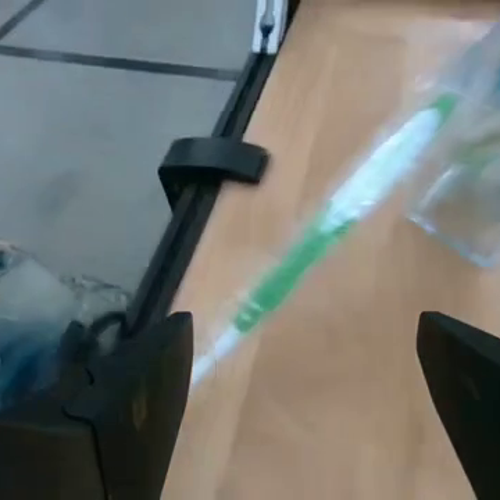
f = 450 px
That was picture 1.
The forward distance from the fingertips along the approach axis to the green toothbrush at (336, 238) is 110 millimetres.
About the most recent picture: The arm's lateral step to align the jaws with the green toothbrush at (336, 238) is 25 millimetres right.
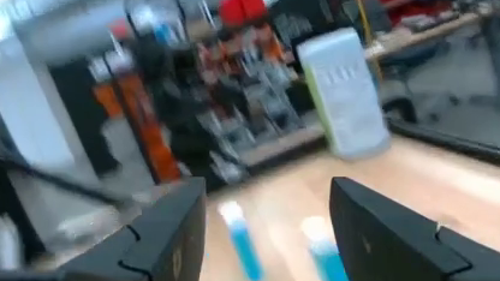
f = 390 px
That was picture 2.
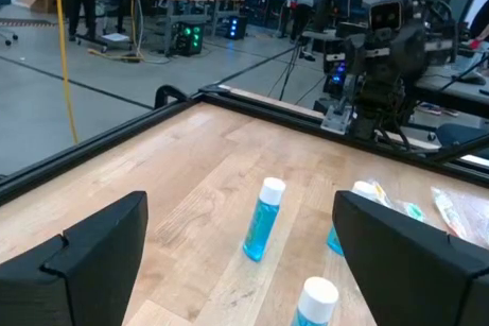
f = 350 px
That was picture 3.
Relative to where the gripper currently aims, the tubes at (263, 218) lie 47 millimetres right and 140 millimetres down.
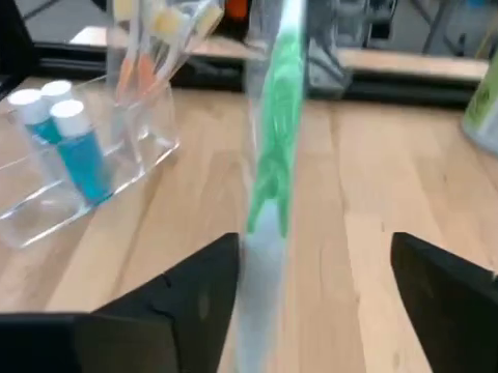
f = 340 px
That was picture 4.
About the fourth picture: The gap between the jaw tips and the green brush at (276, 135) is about 39 millimetres.
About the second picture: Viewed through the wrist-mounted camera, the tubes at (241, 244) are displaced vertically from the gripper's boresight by 226 millimetres down.
